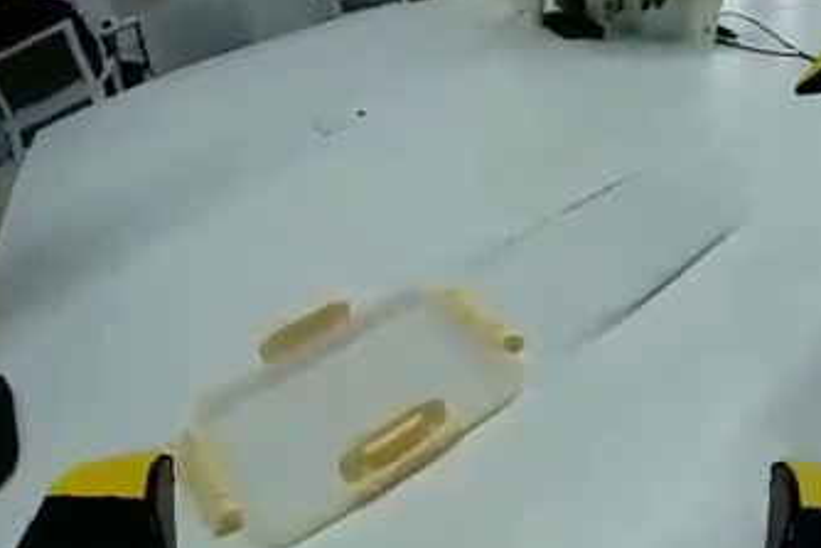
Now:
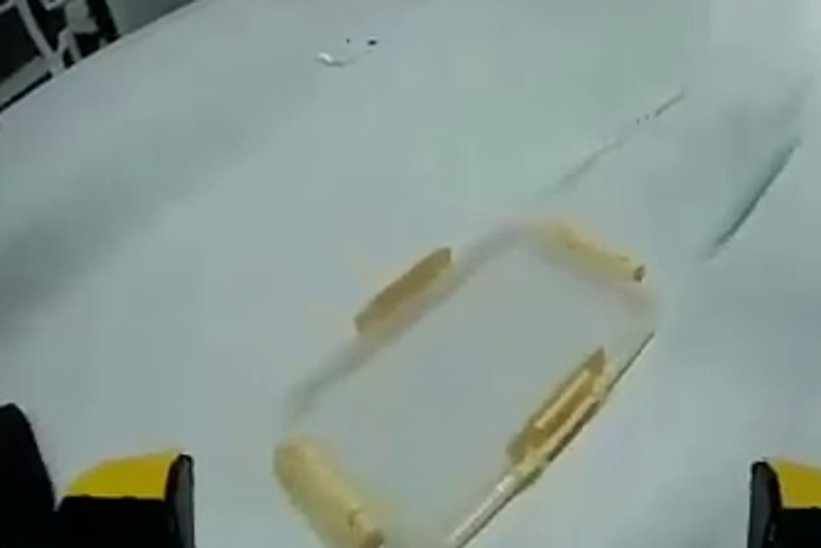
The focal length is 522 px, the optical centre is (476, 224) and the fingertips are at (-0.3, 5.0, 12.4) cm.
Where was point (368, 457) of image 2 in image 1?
[250, 458]
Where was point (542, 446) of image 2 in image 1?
[378, 471]
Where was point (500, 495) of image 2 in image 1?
[341, 506]
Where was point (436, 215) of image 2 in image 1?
[364, 271]
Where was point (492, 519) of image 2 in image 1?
[332, 524]
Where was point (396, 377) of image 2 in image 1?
[289, 400]
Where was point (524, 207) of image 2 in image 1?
[438, 273]
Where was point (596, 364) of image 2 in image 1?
[431, 413]
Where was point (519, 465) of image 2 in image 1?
[355, 484]
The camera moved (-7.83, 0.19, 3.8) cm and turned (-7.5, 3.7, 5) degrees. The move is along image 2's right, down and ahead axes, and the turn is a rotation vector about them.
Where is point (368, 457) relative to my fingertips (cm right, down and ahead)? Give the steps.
In image 1: (250, 458)
Lens distortion: too large to triangulate
Depth by eye: about 20.9 cm
Right of the camera: about -4.8 cm
Down from the camera: about 10.2 cm
Offset = (right, down, depth) - fingertips = (-4.8, 10.2, 20.9) - (-0.3, 5.0, 12.4) = (-4.5, 5.2, 8.5) cm
Between the fingers? no
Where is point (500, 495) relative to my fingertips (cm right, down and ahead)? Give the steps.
In image 1: (341, 506)
Lens distortion: too large to triangulate
Depth by eye: about 19.2 cm
Right of the camera: about 0.9 cm
Down from the camera: about 11.0 cm
Offset = (right, down, depth) - fingertips = (0.9, 11.0, 19.2) - (-0.3, 5.0, 12.4) = (1.2, 6.0, 6.8) cm
Between the fingers? no
